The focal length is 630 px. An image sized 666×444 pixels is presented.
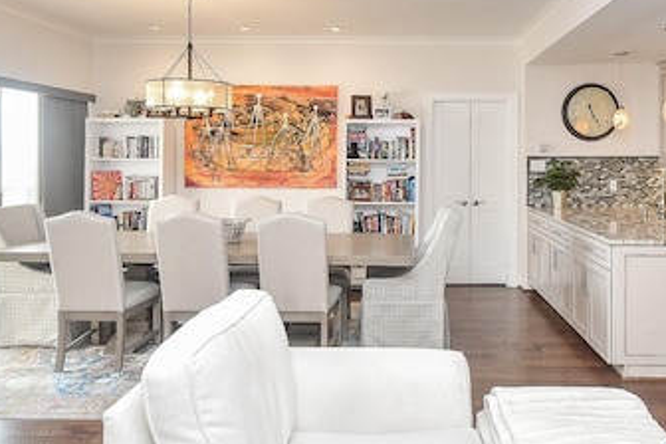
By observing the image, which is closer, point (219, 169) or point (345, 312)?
point (345, 312)

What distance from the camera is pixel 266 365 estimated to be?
6.45ft

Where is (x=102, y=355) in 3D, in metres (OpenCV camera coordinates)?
(-1.47, 0.85, 4.58)

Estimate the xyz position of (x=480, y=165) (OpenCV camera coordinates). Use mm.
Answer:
(1526, -582, 6339)

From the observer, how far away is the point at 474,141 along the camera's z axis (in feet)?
20.7

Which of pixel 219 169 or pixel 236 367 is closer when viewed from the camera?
pixel 236 367

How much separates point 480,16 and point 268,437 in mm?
4207

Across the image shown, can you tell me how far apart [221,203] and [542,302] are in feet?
10.8

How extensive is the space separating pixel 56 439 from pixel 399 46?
14.6 feet

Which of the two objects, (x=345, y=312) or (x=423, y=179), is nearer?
(x=345, y=312)

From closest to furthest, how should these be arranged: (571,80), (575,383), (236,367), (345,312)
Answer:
(236,367) < (575,383) < (345,312) < (571,80)

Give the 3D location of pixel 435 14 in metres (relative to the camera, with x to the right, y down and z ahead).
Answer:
(0.85, -1.73, 5.08)

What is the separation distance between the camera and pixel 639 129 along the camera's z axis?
588 cm

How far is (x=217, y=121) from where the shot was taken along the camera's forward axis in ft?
21.2

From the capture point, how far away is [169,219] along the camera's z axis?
12.9ft

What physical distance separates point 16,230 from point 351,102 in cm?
304

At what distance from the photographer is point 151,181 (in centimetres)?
648

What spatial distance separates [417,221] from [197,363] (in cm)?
467

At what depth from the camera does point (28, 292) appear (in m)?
4.80

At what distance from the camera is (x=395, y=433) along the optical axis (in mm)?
2154

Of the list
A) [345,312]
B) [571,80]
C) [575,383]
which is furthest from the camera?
[571,80]

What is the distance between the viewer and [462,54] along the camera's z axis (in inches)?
244

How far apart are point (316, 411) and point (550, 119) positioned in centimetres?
468
